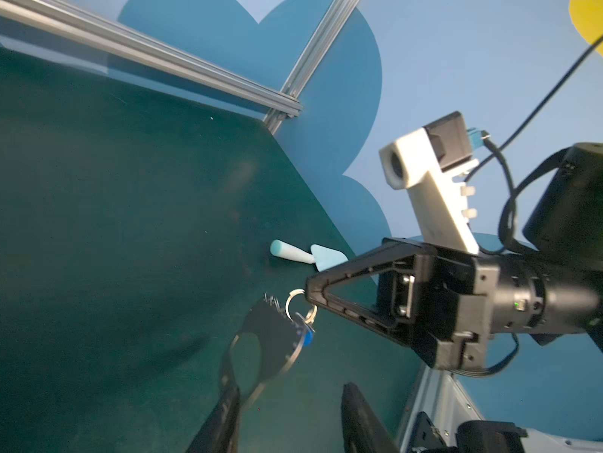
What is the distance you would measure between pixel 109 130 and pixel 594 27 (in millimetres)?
748

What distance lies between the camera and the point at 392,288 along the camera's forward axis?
0.18m

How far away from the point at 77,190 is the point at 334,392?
1.341ft

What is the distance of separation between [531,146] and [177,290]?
24.91 inches

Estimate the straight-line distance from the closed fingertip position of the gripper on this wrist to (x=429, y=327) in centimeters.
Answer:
11.7

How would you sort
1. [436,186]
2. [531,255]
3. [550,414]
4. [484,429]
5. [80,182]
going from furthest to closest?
[550,414] > [484,429] > [80,182] > [531,255] > [436,186]

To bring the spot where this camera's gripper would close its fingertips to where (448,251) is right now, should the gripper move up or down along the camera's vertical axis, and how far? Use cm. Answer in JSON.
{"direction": "up", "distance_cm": 4.3}

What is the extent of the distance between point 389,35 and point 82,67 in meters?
0.58

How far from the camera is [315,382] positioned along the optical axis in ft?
1.12

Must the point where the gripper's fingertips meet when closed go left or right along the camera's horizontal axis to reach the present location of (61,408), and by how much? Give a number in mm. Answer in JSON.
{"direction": "left", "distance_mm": 182}

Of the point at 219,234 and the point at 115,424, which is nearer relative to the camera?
the point at 115,424

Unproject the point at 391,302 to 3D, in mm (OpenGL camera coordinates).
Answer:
(62, -51, -176)

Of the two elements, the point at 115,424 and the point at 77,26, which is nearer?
the point at 115,424

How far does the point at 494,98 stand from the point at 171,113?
1.985ft

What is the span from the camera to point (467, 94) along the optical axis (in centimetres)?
53.1

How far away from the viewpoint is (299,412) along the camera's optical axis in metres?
0.30

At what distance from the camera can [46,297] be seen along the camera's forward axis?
0.694 ft

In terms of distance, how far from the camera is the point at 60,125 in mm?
322

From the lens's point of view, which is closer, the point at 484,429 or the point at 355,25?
the point at 484,429

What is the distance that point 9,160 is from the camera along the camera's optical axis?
0.26 meters

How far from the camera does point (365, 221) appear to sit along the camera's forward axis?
0.67 m

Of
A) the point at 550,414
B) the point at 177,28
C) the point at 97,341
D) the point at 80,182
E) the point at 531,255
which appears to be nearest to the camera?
the point at 531,255

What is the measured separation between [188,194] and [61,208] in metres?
0.15

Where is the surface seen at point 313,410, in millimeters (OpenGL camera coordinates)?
(16, -224, -312)

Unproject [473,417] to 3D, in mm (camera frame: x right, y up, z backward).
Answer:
(384, -396, -547)

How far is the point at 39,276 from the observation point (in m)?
0.22

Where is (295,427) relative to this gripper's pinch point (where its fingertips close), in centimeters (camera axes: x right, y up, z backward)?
(-0.3, -16.5, -19.6)
